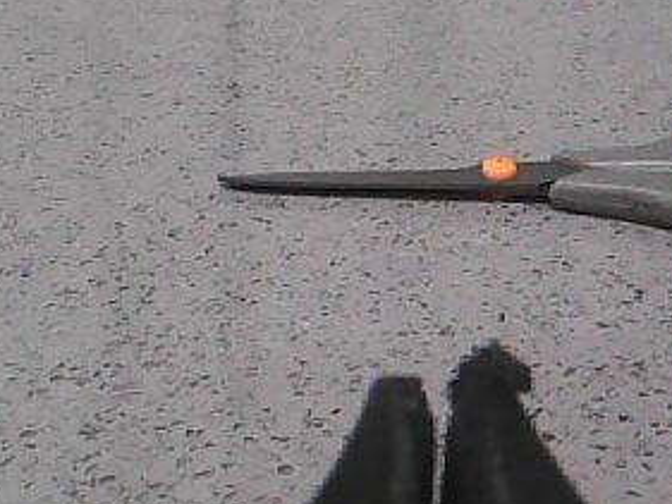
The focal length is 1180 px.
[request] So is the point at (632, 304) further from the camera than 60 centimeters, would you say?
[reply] nope
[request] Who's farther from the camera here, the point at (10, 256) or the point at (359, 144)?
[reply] the point at (359, 144)
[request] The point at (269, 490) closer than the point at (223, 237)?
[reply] yep
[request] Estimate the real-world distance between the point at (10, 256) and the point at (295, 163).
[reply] 8.8 centimeters
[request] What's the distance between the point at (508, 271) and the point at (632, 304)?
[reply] 3.3 centimeters
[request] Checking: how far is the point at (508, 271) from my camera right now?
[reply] 30.5 centimeters
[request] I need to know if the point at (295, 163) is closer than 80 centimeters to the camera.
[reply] yep
